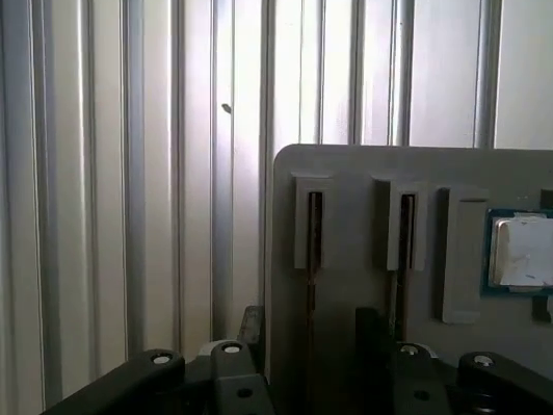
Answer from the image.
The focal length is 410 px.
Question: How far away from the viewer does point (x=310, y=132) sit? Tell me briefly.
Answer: Looks like 7.2 inches.

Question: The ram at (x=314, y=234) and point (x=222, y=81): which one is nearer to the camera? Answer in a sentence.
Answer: The closer one is the ram at (x=314, y=234).

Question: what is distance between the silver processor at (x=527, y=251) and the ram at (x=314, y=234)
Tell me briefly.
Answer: Best guess: 3.6 inches.

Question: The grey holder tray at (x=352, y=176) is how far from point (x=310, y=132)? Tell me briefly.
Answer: Estimated: 1.1 inches.

